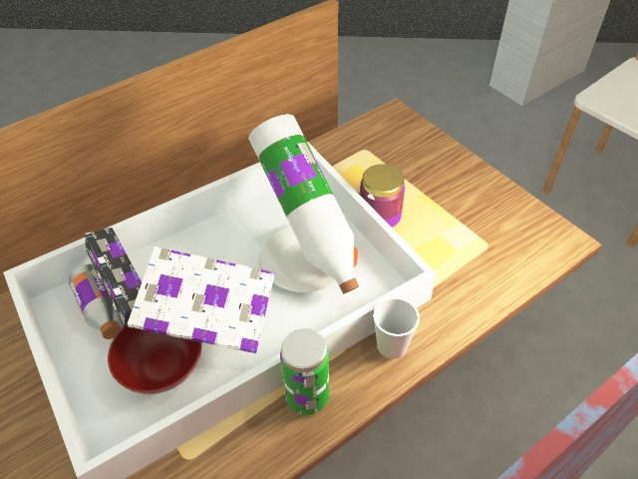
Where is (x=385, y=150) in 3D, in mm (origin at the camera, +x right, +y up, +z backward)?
(144, 194, -1278)

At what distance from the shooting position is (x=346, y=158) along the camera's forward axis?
4.147ft

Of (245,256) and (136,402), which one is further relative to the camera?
(245,256)

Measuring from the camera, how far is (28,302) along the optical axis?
996 millimetres

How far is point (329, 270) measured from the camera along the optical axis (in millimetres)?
960

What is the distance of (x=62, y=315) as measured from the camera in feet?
3.322

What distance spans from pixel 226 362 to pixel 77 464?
261 mm

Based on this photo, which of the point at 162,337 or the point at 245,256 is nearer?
the point at 162,337

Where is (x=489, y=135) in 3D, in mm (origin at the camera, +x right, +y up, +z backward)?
(779, 475, -2683)

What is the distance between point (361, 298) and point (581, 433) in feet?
1.625

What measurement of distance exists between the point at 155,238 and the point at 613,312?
1.655 meters

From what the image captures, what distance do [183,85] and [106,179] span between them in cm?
27.6

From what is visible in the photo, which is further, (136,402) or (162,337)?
(162,337)

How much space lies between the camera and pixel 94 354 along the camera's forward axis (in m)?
0.962

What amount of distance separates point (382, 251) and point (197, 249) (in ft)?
1.127

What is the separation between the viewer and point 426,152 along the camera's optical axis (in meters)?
1.271

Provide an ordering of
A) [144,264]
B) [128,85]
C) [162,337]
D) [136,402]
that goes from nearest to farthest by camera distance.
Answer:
[136,402] → [162,337] → [144,264] → [128,85]

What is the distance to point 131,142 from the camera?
131.3 cm

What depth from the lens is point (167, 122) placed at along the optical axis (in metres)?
1.340

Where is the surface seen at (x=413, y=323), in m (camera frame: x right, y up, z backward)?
(0.147, -0.131, -0.919)

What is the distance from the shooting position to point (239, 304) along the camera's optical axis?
92.7cm

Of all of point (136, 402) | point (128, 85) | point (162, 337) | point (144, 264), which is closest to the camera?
point (136, 402)

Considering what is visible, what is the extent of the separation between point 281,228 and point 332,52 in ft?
2.003
